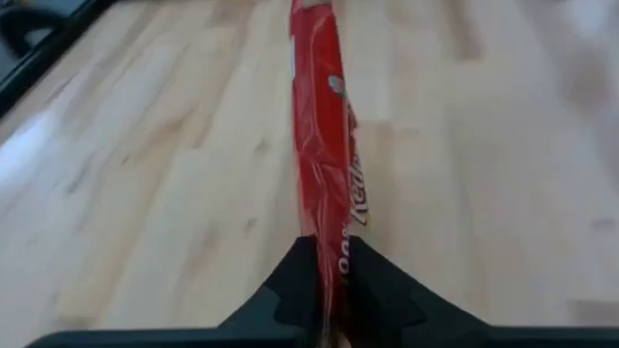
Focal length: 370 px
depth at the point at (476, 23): 39.8 centimeters.
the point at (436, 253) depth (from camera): 22.8 centimeters.
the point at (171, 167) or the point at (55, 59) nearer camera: The point at (171, 167).
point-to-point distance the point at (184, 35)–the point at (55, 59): 16.9 centimeters.
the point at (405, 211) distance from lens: 25.1 centimeters.
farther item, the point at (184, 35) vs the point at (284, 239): The point at (184, 35).
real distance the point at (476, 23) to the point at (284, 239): 31.4 centimeters.
